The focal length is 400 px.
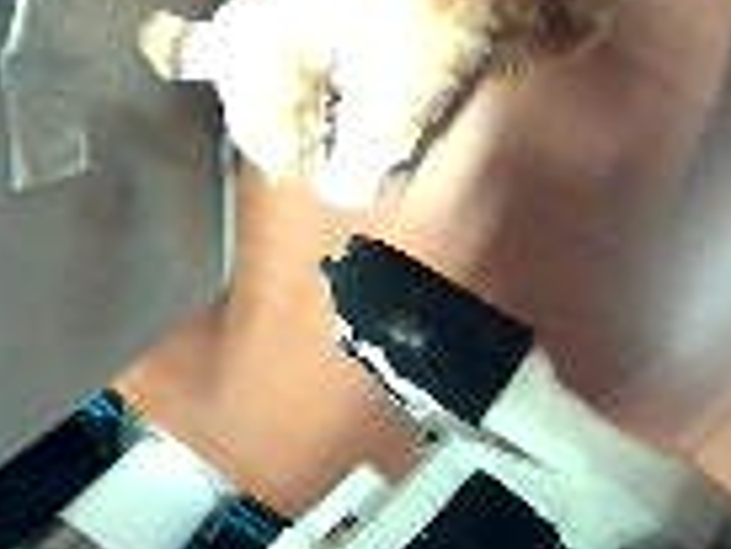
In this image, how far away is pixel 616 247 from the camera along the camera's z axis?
15.5 cm

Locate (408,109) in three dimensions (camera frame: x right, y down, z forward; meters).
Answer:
(0.012, -0.042, 0.100)

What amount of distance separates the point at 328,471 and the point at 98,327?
18.0 centimetres

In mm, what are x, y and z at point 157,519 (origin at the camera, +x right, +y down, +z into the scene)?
(-153, 205, 271)

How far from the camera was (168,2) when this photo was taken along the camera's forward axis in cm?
10.8

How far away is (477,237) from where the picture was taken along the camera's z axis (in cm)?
16.7

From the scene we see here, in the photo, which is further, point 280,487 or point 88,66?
point 280,487

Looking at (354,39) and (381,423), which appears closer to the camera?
(354,39)

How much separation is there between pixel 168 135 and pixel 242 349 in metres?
0.135

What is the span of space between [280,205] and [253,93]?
9.8cm

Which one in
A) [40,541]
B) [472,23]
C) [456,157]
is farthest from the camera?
[40,541]

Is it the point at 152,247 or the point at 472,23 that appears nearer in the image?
the point at 472,23

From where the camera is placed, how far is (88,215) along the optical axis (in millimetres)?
104

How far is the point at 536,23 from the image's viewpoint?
0.263 feet

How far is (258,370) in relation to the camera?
22.7cm

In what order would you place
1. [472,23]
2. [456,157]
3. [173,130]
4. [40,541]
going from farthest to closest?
1. [40,541]
2. [456,157]
3. [173,130]
4. [472,23]

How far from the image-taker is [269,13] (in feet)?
0.274

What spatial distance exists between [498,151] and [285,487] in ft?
0.823

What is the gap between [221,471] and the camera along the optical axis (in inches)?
11.11

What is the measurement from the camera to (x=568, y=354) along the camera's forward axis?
0.178 meters

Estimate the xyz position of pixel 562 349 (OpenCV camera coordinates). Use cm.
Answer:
(8.9, 3.5, 17.8)

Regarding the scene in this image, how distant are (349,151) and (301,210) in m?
0.077

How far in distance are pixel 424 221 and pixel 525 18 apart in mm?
98
